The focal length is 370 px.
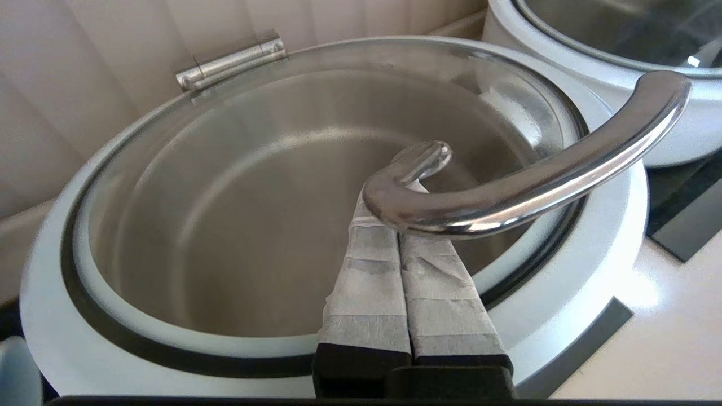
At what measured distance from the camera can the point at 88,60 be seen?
1.156 feet

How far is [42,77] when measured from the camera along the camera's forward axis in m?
0.342

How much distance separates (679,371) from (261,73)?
461 mm

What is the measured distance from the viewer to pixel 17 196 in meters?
0.391

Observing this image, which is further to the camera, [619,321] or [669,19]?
[669,19]

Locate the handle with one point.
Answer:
(536,180)

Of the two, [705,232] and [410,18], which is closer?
[705,232]

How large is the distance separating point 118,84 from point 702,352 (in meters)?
0.605

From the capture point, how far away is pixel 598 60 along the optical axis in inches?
13.21

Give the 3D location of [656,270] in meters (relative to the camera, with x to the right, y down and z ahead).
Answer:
(0.283, 0.060, 0.346)

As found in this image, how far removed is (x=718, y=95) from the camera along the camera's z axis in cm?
31.6

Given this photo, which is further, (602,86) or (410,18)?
(410,18)

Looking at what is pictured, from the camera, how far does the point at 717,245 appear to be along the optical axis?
359 mm

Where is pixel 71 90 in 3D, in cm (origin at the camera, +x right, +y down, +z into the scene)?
(-29.0, -11.7, 36.0)

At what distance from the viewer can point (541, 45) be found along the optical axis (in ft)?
1.165

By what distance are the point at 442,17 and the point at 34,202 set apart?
1.948 feet

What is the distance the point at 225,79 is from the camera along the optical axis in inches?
14.10

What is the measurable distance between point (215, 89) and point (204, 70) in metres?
0.019
